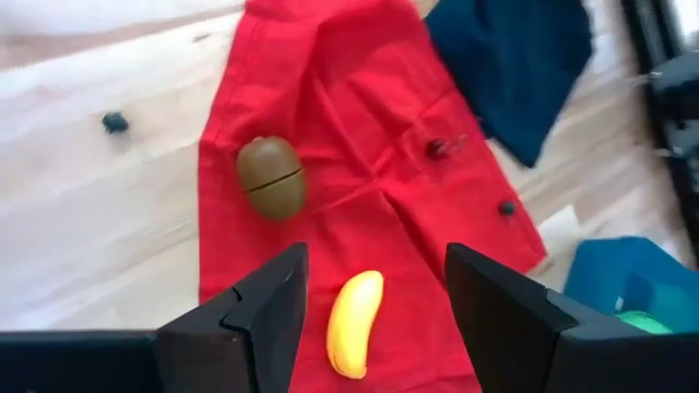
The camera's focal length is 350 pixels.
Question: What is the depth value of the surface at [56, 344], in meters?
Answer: approximately 0.034 m

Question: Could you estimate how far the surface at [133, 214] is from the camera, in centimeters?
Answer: approximately 26.7 cm

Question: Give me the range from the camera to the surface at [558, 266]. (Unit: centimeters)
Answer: approximately 43.1 cm

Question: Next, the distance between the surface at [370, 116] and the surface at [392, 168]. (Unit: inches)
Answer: approximately 2.1 in

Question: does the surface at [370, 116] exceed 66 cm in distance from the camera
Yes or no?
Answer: no

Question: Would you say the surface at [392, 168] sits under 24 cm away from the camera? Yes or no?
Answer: no

